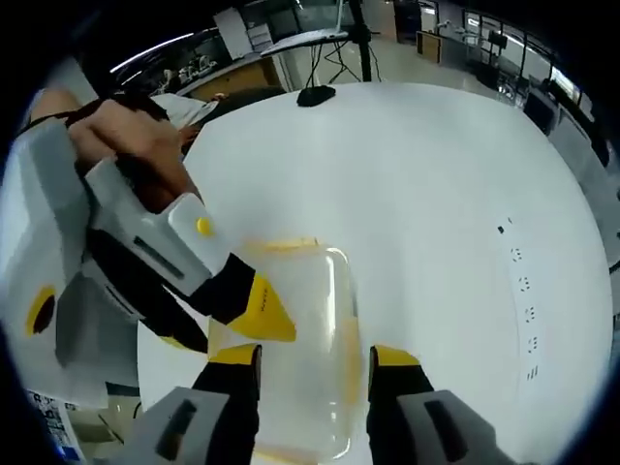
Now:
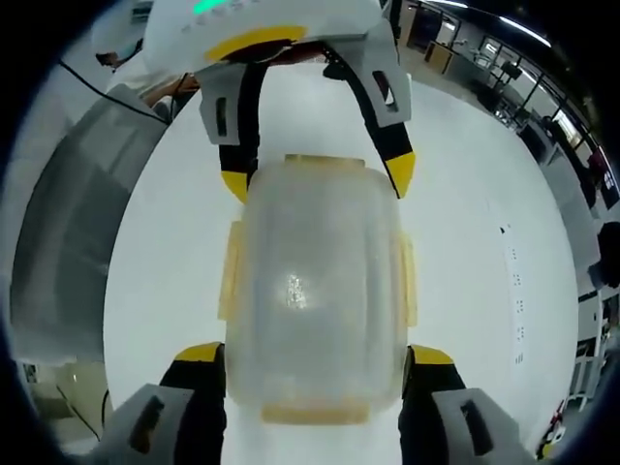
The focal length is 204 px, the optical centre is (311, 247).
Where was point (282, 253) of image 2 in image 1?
hidden
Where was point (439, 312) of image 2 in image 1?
[411, 339]
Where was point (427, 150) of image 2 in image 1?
[401, 161]
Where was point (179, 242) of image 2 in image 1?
hidden
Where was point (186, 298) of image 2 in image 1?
hidden
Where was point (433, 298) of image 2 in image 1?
[403, 326]
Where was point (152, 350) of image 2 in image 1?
[171, 372]
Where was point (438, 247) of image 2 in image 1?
[409, 270]
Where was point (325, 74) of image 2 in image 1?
[300, 104]
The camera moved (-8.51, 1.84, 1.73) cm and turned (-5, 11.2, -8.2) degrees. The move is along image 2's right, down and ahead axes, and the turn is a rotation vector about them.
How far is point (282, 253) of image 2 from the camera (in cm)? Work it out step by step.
Same point in image 1: hidden, so can't triangulate
Depth by eye ≈ 11.6 cm
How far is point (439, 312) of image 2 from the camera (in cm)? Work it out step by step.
Same point in image 1: (411, 339)
Lens distortion: too large to triangulate
Depth by eye ≈ 18.0 cm
